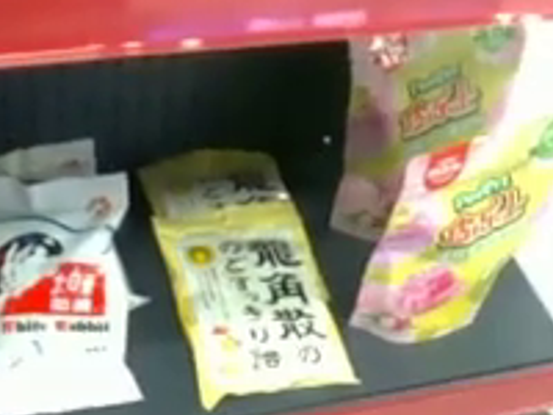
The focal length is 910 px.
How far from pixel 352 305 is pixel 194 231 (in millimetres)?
157

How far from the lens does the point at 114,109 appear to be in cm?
82.9

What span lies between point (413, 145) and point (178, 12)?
0.461m

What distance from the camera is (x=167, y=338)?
0.741 meters

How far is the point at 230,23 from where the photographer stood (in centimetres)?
39.4

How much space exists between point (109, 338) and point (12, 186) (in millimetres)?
157

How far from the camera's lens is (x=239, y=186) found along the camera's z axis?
86.6 centimetres

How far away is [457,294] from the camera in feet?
2.671

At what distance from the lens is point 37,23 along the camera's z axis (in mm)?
360

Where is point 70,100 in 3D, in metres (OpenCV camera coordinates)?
(-0.183, -0.093, 0.805)

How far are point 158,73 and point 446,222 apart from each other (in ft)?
0.934

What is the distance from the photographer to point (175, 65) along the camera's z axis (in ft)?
2.689

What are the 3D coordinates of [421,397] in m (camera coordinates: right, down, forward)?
(0.126, 0.168, 0.808)

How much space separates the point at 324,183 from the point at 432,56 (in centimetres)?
19.8

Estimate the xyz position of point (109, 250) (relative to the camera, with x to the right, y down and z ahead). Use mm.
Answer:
(-140, 36, 748)

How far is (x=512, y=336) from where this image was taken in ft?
2.875

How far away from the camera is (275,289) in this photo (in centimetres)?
79.4

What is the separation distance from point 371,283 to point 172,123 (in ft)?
0.807
